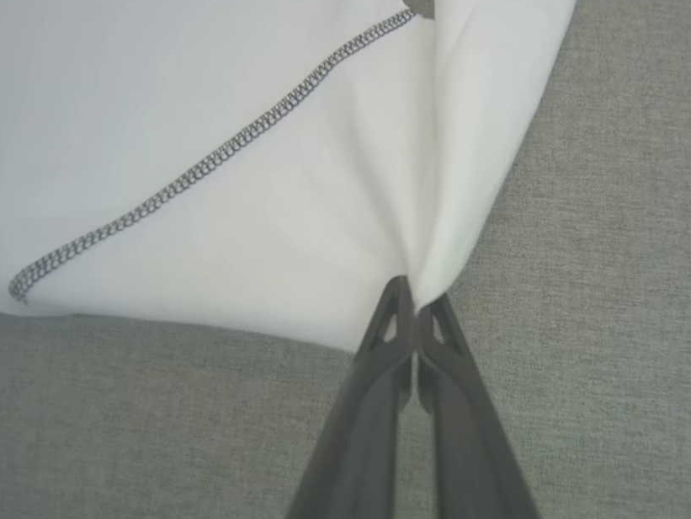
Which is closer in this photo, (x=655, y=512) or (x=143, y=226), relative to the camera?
(x=655, y=512)

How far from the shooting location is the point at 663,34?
16.7cm

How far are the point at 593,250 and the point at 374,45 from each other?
12.6 cm

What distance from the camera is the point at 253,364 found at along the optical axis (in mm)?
159

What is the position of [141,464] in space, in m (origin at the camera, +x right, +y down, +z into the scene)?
(-0.073, 0.074, 0.160)

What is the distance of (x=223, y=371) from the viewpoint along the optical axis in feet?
0.53

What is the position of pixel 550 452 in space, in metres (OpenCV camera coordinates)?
(0.072, 0.068, 0.139)

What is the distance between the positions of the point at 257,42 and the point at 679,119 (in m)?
0.19

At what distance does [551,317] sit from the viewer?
0.15m

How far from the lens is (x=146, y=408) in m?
0.16

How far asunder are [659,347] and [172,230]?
19.2cm

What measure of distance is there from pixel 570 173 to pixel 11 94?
259mm

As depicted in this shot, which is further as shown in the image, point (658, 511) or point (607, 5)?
point (607, 5)

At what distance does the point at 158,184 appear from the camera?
181 mm

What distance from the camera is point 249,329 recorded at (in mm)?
163

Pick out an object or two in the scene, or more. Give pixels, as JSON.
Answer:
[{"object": "cloth", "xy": [416, 281]}]

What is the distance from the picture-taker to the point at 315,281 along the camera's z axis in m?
0.16

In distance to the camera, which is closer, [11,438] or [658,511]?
[658,511]
